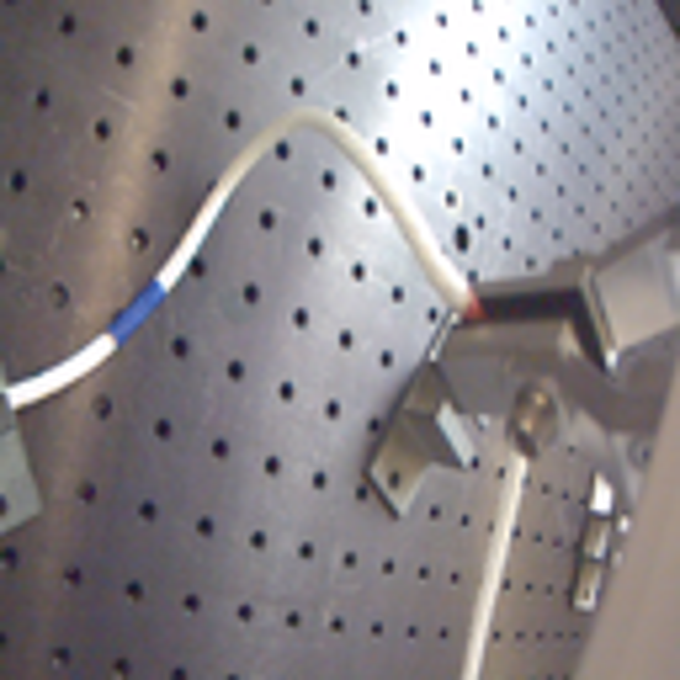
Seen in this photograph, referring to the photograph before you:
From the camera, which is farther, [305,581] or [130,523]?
[305,581]

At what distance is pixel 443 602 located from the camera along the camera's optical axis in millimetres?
292

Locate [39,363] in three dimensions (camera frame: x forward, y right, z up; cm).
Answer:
(17.8, -10.8, -0.5)

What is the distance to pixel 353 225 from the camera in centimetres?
25.5

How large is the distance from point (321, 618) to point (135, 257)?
0.146 m

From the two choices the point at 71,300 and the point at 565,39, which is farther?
the point at 565,39

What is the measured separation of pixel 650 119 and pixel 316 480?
403 millimetres

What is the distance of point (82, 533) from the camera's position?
18.6 centimetres

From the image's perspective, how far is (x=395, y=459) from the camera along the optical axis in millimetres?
266

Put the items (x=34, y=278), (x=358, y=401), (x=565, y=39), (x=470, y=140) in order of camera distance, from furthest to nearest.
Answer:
(x=565, y=39)
(x=470, y=140)
(x=358, y=401)
(x=34, y=278)

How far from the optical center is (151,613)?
201 millimetres

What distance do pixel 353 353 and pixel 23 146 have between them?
0.507 ft

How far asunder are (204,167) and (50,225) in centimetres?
6.3

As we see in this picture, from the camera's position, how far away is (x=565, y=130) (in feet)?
1.171

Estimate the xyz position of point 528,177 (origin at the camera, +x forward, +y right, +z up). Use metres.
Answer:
(0.331, 0.115, 0.078)

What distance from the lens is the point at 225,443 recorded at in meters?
0.221

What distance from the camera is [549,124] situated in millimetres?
345

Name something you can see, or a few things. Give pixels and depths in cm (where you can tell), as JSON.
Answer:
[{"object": "white cable", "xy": [326, 124]}, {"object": "small grey fixture", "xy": [427, 443], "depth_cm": 27.1}]
